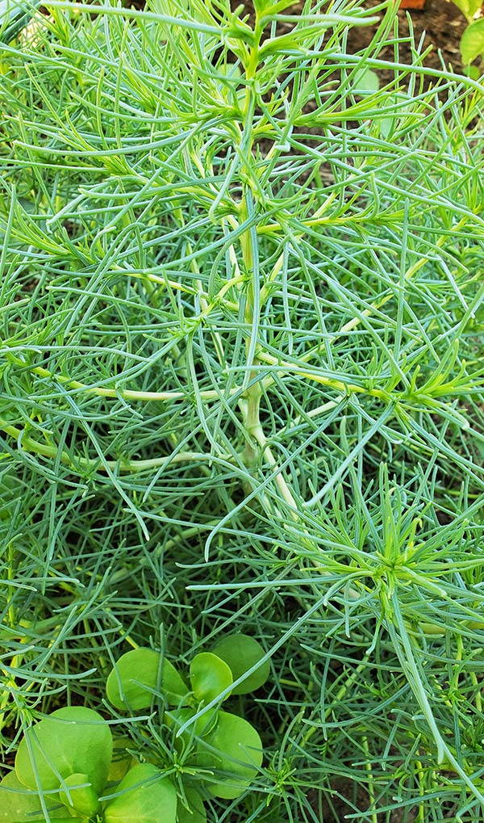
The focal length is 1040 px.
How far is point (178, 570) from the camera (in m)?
0.350
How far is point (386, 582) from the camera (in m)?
0.259
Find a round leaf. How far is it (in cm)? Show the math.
Pixel: (66, 749)
Edges: (14, 766), (110, 734)
Span in pixels = sqrt((110 - 14)^2 + (766 - 734)^2) = 101 px
Physical span: about 2.9 cm
Distance = focal length * physical span / span in pixels = 1040 * 2.9 / 101 = 29.9 cm
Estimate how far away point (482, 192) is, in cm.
30.7
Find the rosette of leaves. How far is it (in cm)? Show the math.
Pixel: (185, 704)
Edges: (147, 648), (257, 770)
Span in pixels = sqrt((257 - 147)^2 + (770 - 648)^2) = 164 px
Physical span: about 4.8 cm
Distance = focal length * physical span / span in pixels = 1040 * 4.8 / 164 = 30.4 cm
